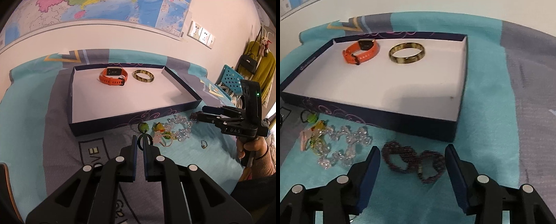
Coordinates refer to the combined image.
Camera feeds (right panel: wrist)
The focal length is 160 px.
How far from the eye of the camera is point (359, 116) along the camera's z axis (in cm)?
15.9

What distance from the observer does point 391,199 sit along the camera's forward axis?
11.6cm

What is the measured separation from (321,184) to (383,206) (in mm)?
70

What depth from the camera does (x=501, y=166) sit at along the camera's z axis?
0.406ft

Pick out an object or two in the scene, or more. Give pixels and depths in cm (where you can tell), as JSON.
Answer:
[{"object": "cloth", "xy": [488, 112], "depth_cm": 16.6}, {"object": "dark beaded bracelet", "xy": [413, 161]}]

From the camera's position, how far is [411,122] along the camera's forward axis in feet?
0.456

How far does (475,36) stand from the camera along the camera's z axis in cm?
29.8

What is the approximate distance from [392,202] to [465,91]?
0.492 ft

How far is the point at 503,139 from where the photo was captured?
141mm

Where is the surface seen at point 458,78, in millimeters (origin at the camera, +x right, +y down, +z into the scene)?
(56, -46, 208)

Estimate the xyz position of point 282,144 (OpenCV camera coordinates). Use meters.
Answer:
(-0.191, 0.046, 0.160)

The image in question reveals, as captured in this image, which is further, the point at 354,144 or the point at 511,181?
the point at 354,144

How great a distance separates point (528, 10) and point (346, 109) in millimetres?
380

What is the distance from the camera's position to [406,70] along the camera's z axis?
0.750 feet

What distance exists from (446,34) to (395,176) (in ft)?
0.762

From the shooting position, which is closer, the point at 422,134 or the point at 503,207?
the point at 503,207

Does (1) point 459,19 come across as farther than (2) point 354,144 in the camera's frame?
Yes

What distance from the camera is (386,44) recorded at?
284 mm
